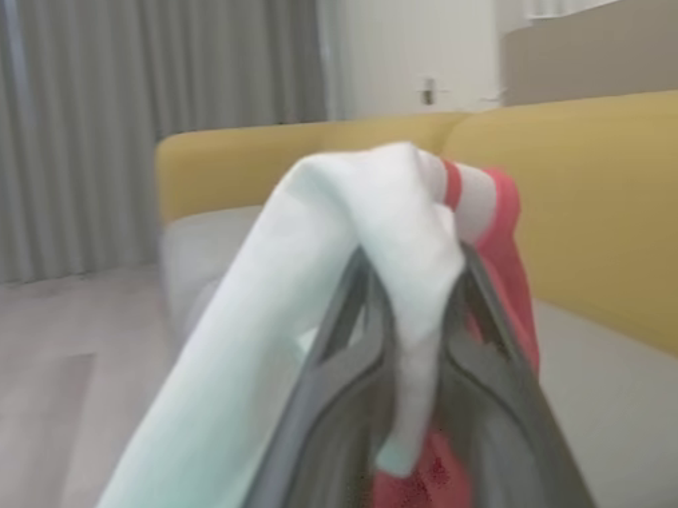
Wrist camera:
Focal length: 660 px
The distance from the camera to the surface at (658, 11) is 118 centimetres.
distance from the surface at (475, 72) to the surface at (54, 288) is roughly 220 centimetres
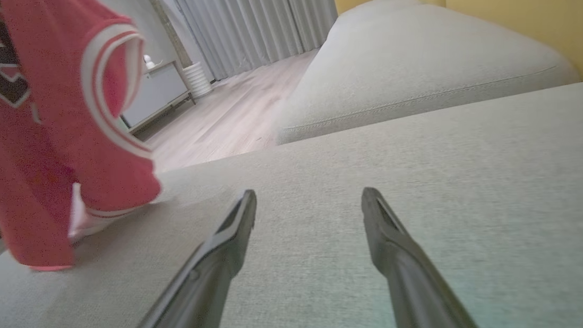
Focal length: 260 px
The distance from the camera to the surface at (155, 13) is 310 centimetres.
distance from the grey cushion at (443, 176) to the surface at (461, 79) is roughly 32 centimetres
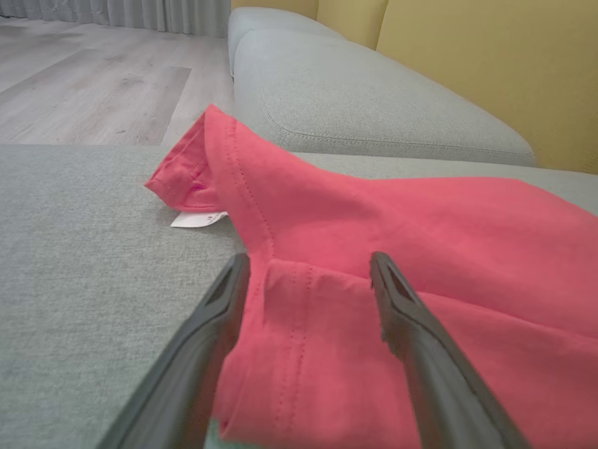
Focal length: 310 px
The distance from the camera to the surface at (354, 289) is 12 centimetres.
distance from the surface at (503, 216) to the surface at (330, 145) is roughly 34 centimetres
